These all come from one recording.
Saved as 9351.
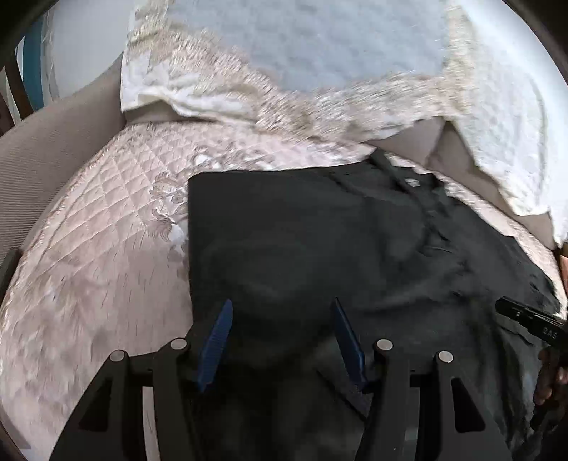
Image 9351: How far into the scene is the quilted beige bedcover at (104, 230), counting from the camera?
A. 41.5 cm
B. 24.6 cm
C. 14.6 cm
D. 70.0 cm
C.
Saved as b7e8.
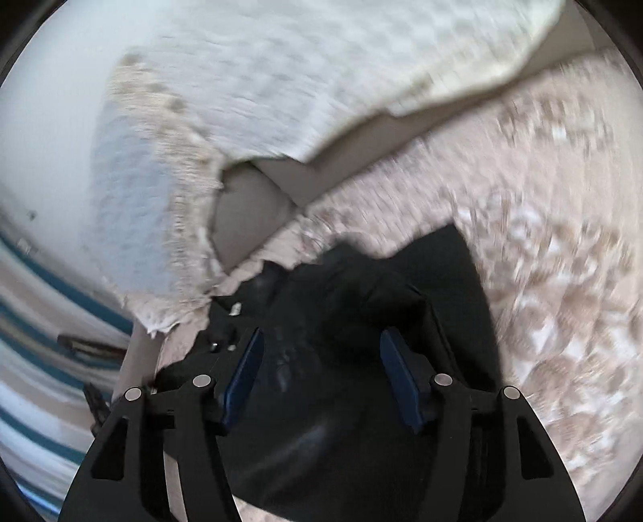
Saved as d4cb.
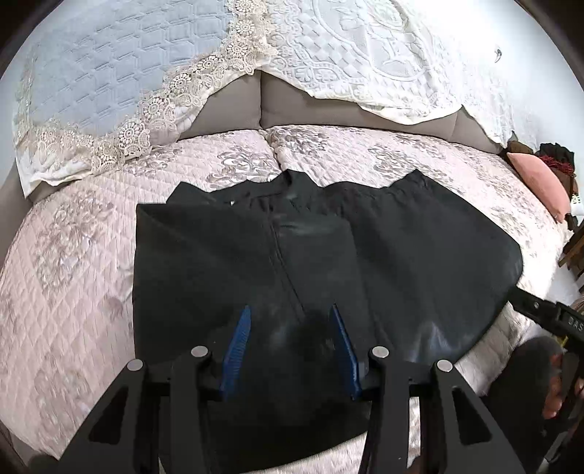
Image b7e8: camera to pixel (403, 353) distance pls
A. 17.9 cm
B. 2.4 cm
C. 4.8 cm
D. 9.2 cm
D.
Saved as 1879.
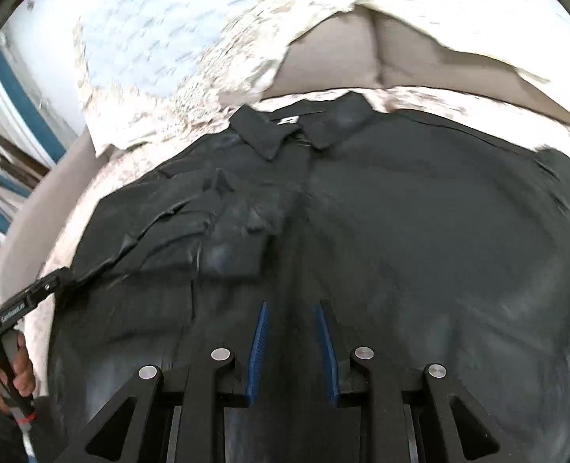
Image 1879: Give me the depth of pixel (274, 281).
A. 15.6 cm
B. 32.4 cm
A.
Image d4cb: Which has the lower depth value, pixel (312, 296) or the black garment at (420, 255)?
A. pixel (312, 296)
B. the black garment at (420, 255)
A.
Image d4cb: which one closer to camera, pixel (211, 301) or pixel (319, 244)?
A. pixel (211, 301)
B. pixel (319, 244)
A.
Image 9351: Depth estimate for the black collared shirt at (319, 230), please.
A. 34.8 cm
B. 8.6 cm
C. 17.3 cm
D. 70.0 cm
C.
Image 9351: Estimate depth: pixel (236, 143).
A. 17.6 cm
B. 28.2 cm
B.
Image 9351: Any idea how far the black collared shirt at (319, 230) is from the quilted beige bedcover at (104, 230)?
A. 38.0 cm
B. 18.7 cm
B.
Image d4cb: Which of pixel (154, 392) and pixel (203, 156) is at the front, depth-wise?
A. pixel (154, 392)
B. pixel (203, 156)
A.
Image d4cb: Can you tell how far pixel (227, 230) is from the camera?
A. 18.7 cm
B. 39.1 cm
A.
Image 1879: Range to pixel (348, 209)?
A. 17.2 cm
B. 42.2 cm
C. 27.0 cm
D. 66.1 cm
A.
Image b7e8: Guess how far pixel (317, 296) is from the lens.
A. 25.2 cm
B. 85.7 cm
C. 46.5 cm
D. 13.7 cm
A.
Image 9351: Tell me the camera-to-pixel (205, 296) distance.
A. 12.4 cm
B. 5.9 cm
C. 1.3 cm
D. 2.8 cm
A.
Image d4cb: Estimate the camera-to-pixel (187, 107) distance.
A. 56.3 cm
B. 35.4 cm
B.
